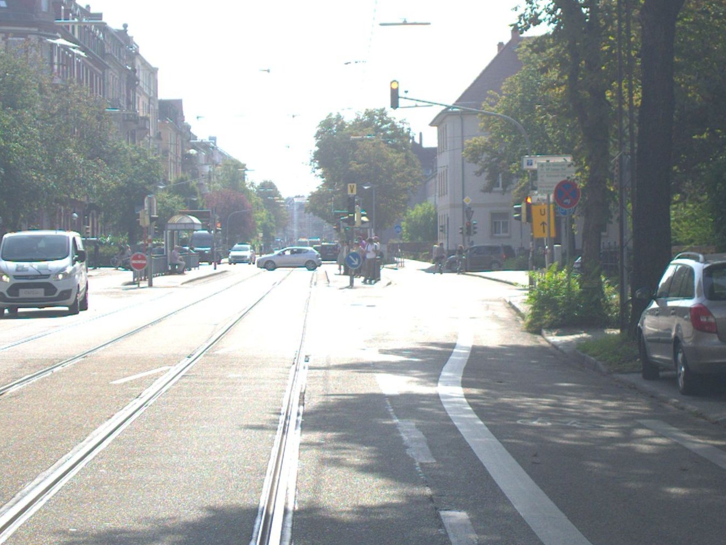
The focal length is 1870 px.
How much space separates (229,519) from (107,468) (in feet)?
8.39

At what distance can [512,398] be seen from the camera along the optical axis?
1929cm

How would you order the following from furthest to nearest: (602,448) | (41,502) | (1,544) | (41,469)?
1. (602,448)
2. (41,469)
3. (41,502)
4. (1,544)

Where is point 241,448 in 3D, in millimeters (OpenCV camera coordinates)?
(-901, 1299, 13888)

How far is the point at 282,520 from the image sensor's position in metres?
10.5

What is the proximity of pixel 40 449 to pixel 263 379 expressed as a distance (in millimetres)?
7386

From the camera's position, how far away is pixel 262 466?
12931 mm

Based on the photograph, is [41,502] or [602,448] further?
[602,448]

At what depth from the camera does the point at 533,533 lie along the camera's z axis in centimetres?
1009

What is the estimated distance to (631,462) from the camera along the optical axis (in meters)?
13.8

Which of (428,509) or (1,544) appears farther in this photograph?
(428,509)

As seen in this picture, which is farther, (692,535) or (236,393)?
(236,393)

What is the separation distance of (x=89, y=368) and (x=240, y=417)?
698 centimetres

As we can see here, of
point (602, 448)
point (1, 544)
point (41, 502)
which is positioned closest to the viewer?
point (1, 544)

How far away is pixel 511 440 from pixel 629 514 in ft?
12.7

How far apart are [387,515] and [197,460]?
289cm

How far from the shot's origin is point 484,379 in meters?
21.8

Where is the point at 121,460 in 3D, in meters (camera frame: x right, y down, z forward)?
(-1.71, 1.32, 13.19)

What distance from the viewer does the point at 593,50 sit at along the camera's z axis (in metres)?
35.2

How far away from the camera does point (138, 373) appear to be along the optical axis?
2203cm

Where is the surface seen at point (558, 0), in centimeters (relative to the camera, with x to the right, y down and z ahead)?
(353, -488, 3396)

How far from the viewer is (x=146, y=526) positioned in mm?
9953

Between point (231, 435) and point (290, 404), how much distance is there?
3.34 m
